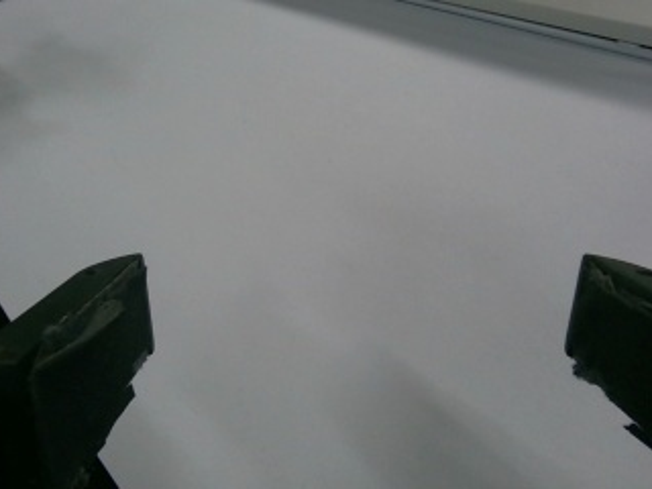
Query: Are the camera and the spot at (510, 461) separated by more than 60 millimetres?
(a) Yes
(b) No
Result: a
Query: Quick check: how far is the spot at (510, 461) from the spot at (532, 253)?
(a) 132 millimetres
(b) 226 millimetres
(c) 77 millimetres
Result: c
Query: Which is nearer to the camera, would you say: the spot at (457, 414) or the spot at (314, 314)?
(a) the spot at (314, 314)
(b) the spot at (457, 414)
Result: b
